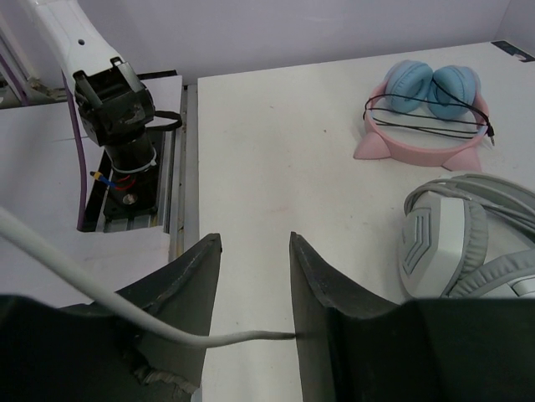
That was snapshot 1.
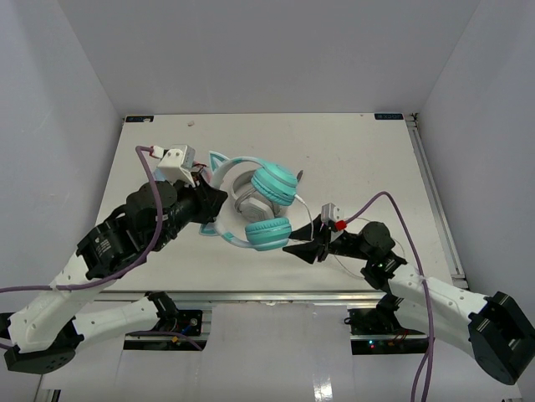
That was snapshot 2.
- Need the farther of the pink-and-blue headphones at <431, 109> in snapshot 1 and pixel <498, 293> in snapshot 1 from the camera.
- the pink-and-blue headphones at <431, 109> in snapshot 1
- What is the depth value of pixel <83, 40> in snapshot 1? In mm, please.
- about 374 millimetres
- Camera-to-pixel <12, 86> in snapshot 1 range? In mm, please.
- about 641 millimetres
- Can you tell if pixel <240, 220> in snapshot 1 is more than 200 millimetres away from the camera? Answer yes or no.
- yes
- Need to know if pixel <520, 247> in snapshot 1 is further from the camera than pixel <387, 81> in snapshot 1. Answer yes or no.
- no
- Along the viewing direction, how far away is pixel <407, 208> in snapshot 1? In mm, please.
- about 360 millimetres
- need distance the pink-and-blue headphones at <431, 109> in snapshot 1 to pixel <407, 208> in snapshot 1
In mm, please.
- about 278 millimetres
